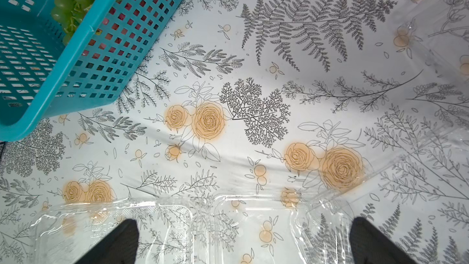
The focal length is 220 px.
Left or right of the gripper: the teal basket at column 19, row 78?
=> left
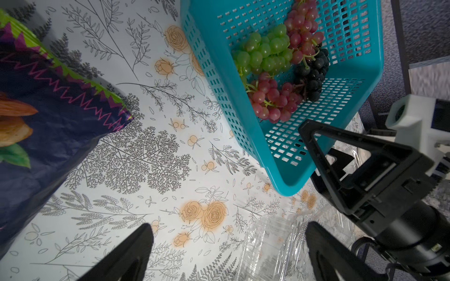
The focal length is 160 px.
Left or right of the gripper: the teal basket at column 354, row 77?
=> right
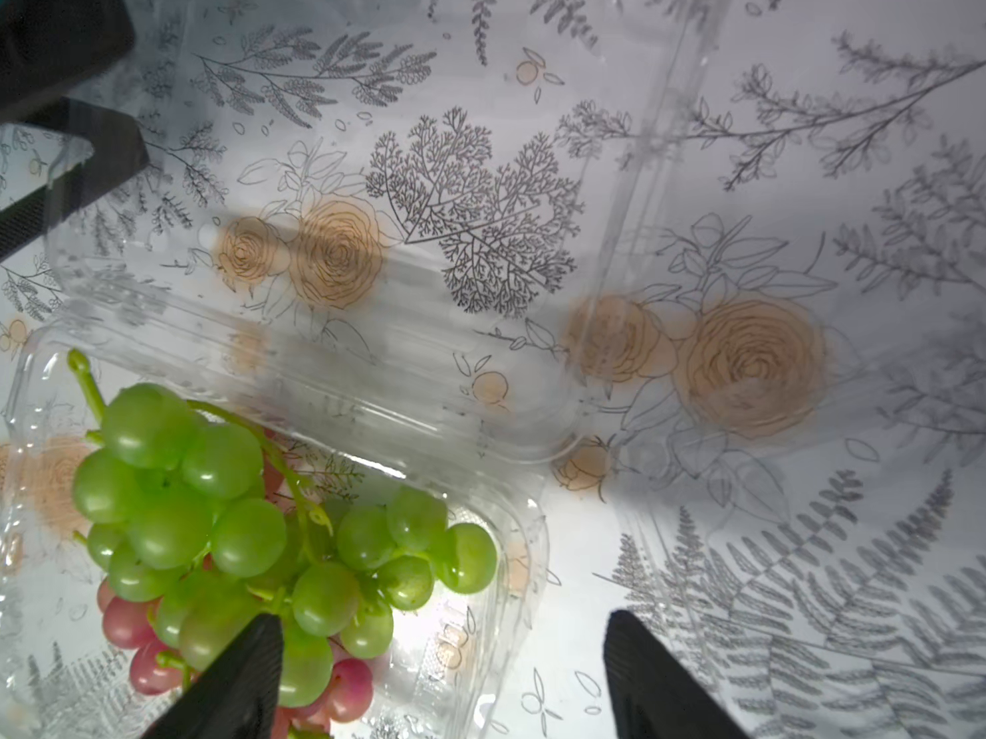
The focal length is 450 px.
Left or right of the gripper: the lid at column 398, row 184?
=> left
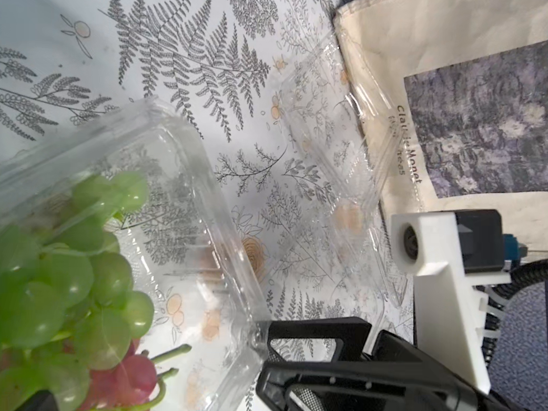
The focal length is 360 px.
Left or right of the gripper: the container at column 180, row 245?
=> left
